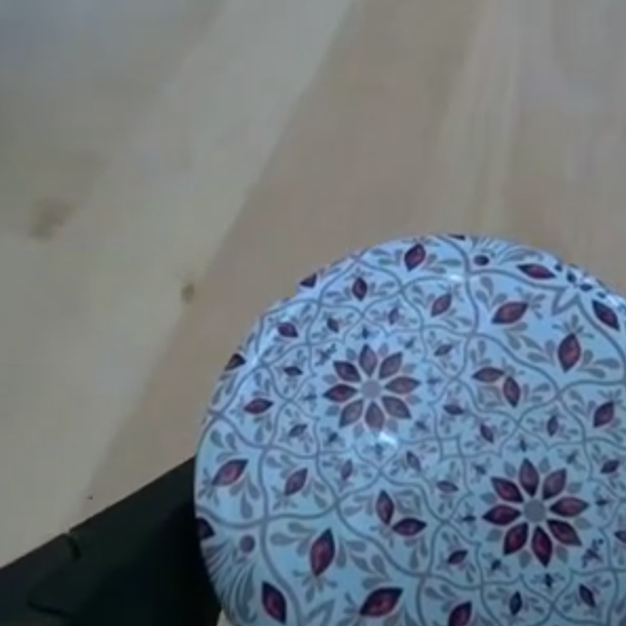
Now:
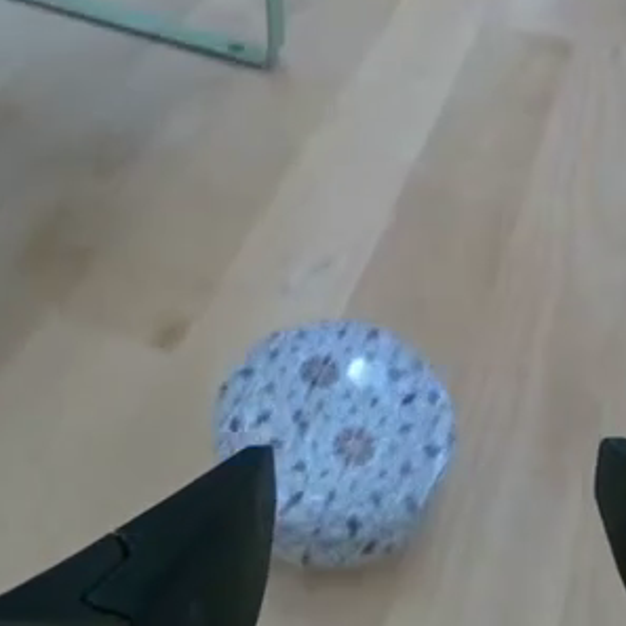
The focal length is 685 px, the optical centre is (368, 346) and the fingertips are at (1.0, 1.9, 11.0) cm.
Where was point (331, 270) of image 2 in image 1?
[240, 142]
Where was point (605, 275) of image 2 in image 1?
[568, 108]
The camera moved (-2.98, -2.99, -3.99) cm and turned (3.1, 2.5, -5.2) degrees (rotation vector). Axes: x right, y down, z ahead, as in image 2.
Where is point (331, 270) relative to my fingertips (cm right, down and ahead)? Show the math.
In image 1: (240, 142)
Lens distortion: small
Without the rotation = (240, 142) rotated by (-3.1, -2.5, 5.2) degrees = (228, 168)
Disparity in x = 228 - 331 = -103 px
Pixels from centre = 228 - 368 = -140 px
Depth = (focal length * move right - pixels from centre * move ahead) / disparity = (685 * (-2.98) - (-140) * (-3.99)) / (-103) = (-2041.3 - 558.6) / (-103) = -2599.9 / (-103) = 25.2 cm
Right of the camera = (x - centre x) * depth / focal length = (331 - 368) * 25.2 / 685 = -1.4 cm
Down from the camera = (y - centre y) * depth / focal length = (270 - 346) * 25.2 / 685 = -2.8 cm
Offset = (right, down, depth) - fingertips = (-1.4, -2.8, 25.2) - (1.0, 1.9, 11.0) = (-2.4, -4.7, 14.2) cm
If I closed now, would that point be between the fingertips? no
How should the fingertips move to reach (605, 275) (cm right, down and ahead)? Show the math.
In image 1: (568, 108)
Lens distortion: small
Without the rotation = (568, 108) rotated by (-3.1, -2.5, 5.2) degrees = (551, 168)
Disparity in y = 168 - 275 = -107 px
Pixels from centre = 168 - 346 = -178 px
Depth = (focal length * move down - pixels from centre * move ahead) / disparity = (685 * (-2.99) - (-178) * (-3.99)) / (-107) = (-2048.15 - 710.22) / (-107) = -2758.37 / (-107) = 25.8 cm
Right of the camera = (x - centre x) * depth / focal length = (605 - 368) * 25.8 / 685 = 8.9 cm
Down from the camera = (y - centre y) * depth / focal length = (275 - 346) * 25.8 / 685 = -2.7 cm
Offset = (right, down, depth) - fingertips = (8.9, -2.7, 25.8) - (1.0, 1.9, 11.0) = (7.9, -4.6, 14.8) cm
If I closed now, would that point be between the fingertips? no
